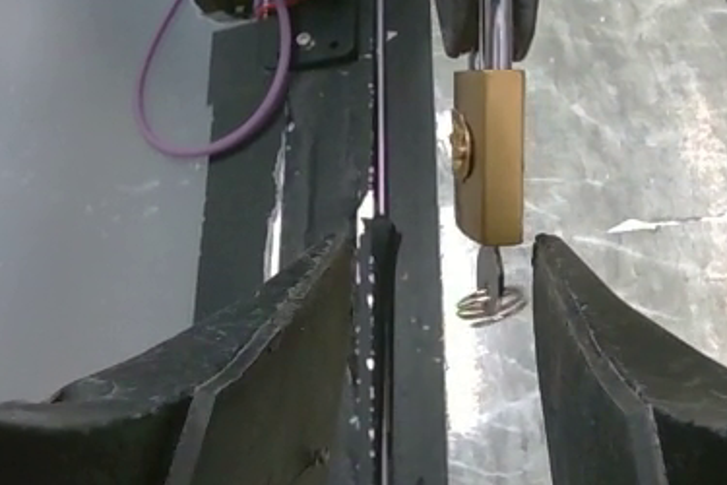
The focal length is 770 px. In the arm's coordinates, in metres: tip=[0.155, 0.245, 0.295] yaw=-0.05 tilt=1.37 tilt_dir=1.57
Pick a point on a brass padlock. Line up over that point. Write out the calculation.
Brass padlock: at (487, 154)
Spot straight below the gripper: (581, 446)
Offset right in the image ≈ 0.014 m (measured parallel to the ground, though from here the point appears left of the landing spot)
Offset up in the image ≈ 0.010 m
Image right, in the arm's axes = (cos(yaw), sin(yaw)) = (cos(-0.05), sin(-0.05)) = (0.999, -0.050)
Image up, in the arm's axes = (-sin(yaw), cos(yaw)) = (0.050, 0.999)
Move = offset right · image right + offset up · image up = 0.014 · (0.999, -0.050) + 0.010 · (0.050, 0.999) = (0.014, 0.009) m
Target = tip + move = (0.155, 0.245) + (0.014, 0.009) = (0.169, 0.254) m
Length of the move = √(0.014² + 0.009²) = 0.017 m
Already lined up (within 0.02 m)? 0.017 < 0.02, so yes
